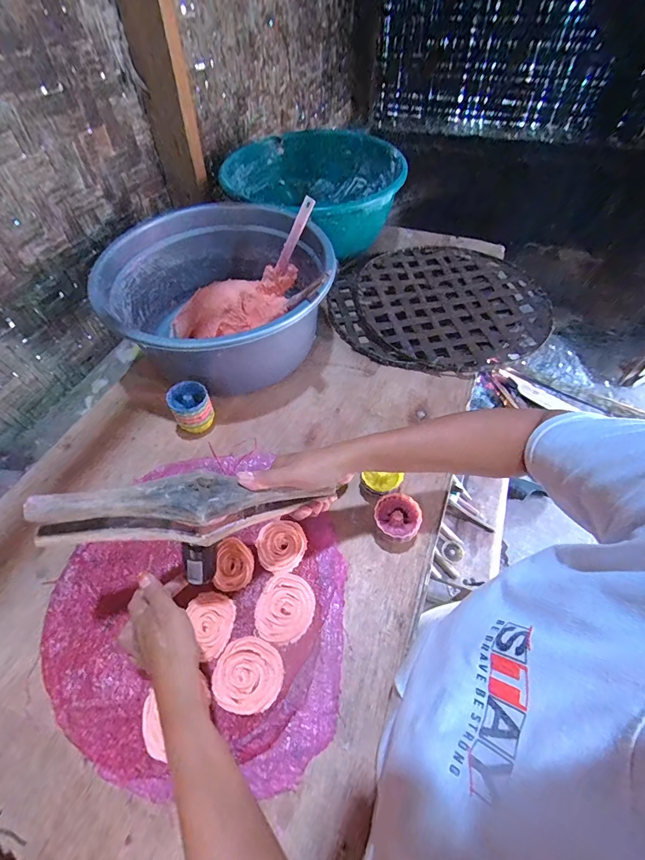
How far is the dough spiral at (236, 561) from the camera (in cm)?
50.8
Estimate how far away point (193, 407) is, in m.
0.596
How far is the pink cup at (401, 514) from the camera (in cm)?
52.9
